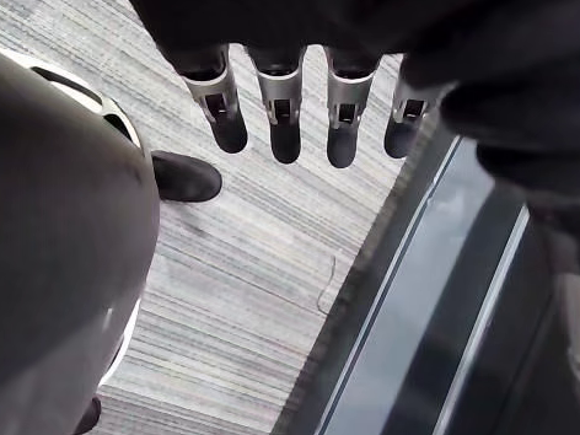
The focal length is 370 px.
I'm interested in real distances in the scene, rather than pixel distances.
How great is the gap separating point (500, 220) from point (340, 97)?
553 millimetres

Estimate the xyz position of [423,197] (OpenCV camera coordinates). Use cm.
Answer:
(20.6, -3.1, 56.0)

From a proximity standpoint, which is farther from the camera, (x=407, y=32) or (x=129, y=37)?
(x=129, y=37)

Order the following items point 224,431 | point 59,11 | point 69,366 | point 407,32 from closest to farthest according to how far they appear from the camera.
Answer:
point 407,32, point 69,366, point 59,11, point 224,431

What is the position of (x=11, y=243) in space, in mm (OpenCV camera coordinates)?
(-76, 8, 112)

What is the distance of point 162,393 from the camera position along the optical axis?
571 millimetres

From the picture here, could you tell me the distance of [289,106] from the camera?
0.15 metres

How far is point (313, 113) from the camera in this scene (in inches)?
25.03

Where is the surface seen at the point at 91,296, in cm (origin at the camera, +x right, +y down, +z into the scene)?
(-7.6, 3.1, 15.2)

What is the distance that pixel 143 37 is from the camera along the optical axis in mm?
560

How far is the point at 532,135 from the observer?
5.9cm

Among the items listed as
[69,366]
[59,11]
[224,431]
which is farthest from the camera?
[224,431]

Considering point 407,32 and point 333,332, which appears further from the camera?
point 333,332

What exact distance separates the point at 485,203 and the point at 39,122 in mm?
595

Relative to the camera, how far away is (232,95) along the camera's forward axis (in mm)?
139

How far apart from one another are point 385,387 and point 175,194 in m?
0.41

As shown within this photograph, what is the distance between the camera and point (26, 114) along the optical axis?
0.14m

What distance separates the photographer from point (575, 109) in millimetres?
53

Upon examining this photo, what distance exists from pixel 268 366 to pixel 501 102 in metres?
0.62

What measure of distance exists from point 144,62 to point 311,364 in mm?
531

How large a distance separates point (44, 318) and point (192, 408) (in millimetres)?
534

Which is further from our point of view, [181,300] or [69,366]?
[181,300]

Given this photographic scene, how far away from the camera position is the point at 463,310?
56.6 centimetres
